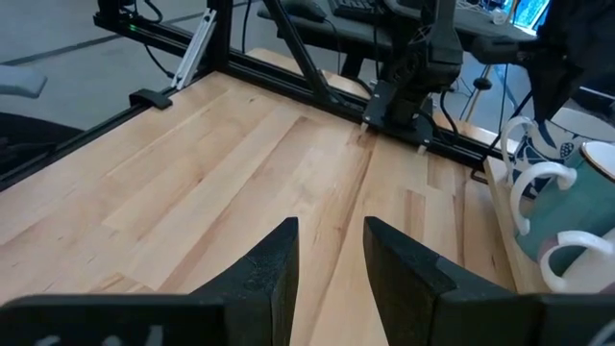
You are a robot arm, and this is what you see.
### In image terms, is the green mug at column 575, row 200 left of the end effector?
nope

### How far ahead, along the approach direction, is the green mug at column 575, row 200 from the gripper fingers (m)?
0.175 m

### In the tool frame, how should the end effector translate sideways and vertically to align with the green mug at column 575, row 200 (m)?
right 0.251 m / down 0.073 m

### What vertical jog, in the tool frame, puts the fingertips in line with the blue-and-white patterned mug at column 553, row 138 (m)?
down 0.032 m

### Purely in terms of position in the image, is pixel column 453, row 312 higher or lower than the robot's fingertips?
lower

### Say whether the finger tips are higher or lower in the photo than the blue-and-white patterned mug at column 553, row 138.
lower

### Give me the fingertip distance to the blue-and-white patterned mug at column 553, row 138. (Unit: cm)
37.9 cm

